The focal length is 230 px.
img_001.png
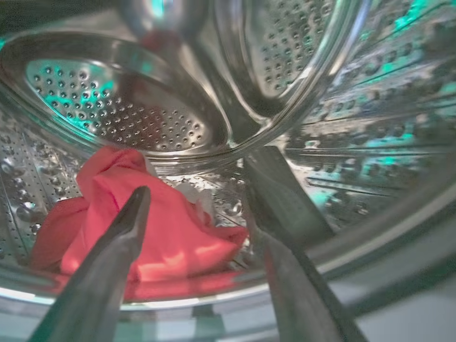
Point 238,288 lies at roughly 161 mm from the camera.
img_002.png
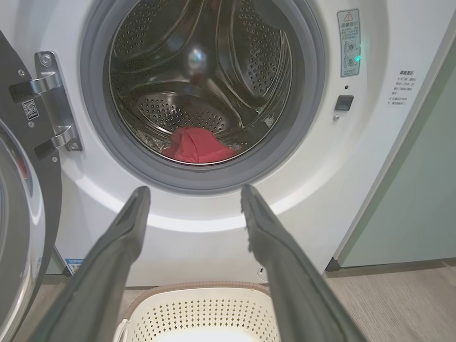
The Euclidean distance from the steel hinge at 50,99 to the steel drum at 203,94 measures 460 mm.
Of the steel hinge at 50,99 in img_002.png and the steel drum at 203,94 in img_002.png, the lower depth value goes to the steel hinge.
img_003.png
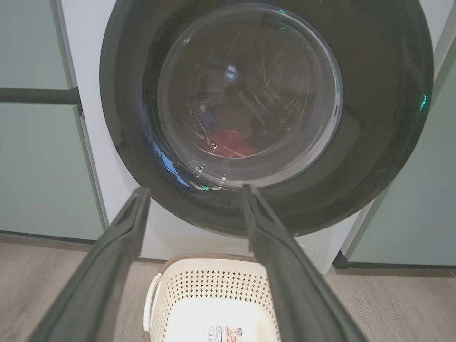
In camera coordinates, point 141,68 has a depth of 364 mm.
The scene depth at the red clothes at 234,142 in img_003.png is 482 mm.
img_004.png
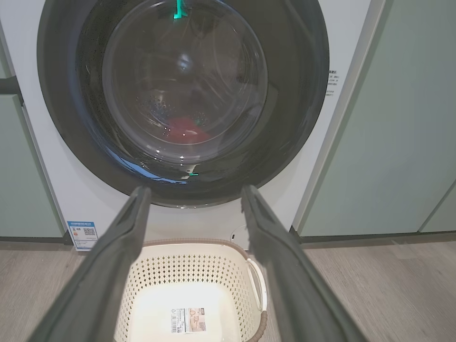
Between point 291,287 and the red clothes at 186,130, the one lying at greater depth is the red clothes at 186,130.
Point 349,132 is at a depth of 522 mm.
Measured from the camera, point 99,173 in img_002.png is 364 mm away.
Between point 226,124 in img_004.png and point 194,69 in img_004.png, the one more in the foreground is point 194,69 in img_004.png.
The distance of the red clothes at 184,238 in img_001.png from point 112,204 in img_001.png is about 61 mm.
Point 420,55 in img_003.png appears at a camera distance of 291 mm.
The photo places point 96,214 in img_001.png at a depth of 161 mm.
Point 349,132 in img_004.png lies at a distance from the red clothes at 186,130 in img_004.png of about 348 mm.
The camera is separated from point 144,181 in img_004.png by 478 mm.
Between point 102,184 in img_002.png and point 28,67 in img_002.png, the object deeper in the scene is point 102,184 in img_002.png.
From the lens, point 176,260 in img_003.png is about 522 mm away.
